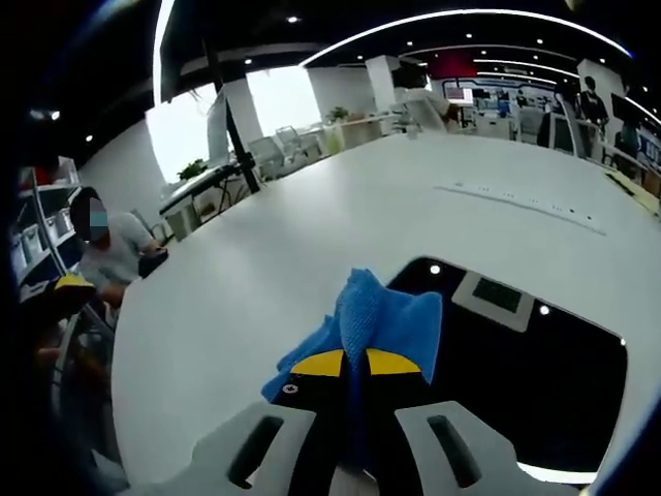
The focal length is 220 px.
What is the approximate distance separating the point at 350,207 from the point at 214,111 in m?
0.651

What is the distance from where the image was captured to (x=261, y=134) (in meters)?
3.832

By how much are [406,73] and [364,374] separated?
13.120 ft

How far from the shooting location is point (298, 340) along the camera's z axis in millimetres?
155

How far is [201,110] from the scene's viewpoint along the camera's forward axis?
2783 mm

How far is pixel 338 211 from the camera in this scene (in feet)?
1.052

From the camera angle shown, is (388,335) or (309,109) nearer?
(388,335)

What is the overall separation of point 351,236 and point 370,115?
4203 mm

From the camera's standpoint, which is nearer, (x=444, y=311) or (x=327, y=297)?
(x=444, y=311)

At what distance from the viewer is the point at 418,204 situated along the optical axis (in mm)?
283

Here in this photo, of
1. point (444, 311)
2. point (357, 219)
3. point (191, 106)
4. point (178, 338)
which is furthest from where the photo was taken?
point (191, 106)

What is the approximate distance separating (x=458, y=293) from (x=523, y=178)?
339 millimetres

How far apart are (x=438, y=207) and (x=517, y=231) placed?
0.112m

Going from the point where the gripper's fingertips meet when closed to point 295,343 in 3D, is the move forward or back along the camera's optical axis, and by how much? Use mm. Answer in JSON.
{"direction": "forward", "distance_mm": 26}

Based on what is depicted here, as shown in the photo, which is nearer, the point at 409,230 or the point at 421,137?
the point at 409,230

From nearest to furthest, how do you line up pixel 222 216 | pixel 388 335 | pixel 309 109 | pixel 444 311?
pixel 388 335 < pixel 444 311 < pixel 222 216 < pixel 309 109

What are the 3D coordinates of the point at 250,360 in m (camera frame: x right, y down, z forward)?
(-0.074, 0.085, 0.148)

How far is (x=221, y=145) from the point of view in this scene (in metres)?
0.537

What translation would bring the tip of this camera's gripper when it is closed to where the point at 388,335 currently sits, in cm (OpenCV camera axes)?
(1.5, -0.9, -1.2)

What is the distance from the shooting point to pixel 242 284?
23.2cm

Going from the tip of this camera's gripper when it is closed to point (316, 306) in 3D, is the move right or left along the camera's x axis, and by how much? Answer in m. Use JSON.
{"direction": "left", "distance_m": 0.034}

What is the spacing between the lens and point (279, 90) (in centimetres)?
365.7

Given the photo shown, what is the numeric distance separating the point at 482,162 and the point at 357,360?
0.488 m

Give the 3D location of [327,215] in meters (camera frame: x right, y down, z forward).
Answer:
(-0.022, -0.056, 0.320)

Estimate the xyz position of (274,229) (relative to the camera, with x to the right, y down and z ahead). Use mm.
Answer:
(-107, -37, 327)

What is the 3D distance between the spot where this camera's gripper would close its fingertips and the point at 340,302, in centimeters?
2.9

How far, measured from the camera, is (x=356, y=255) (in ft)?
0.735
